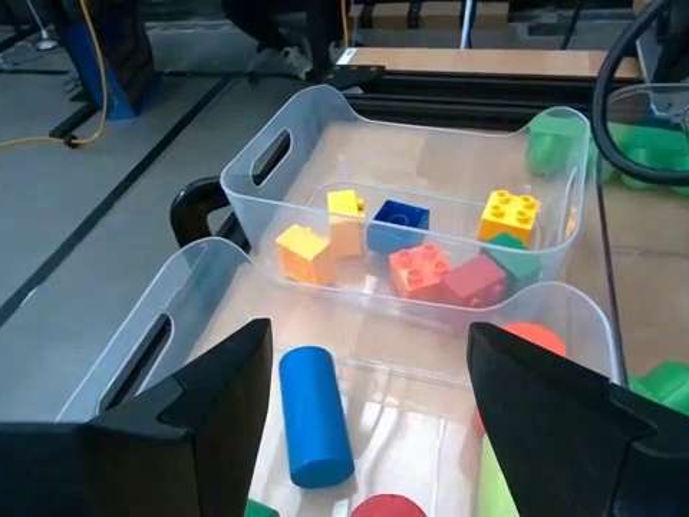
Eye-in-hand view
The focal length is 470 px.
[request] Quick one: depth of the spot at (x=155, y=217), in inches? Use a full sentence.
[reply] The z-distance from the camera to the spot at (x=155, y=217) is 68.6 in.
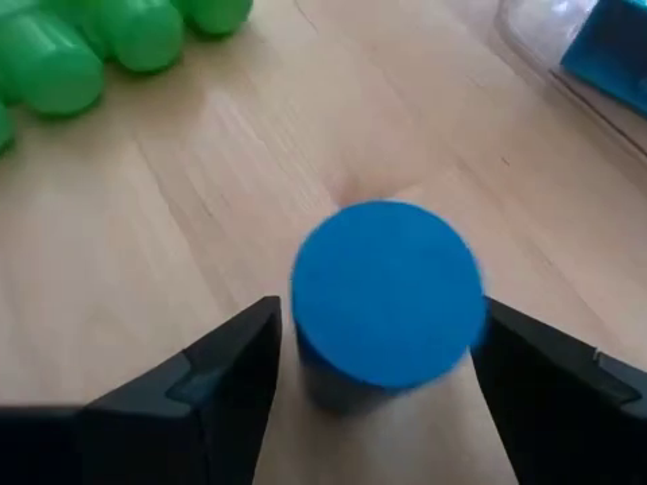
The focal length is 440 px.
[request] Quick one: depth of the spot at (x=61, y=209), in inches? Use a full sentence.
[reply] The z-distance from the camera to the spot at (x=61, y=209) is 5.5 in.
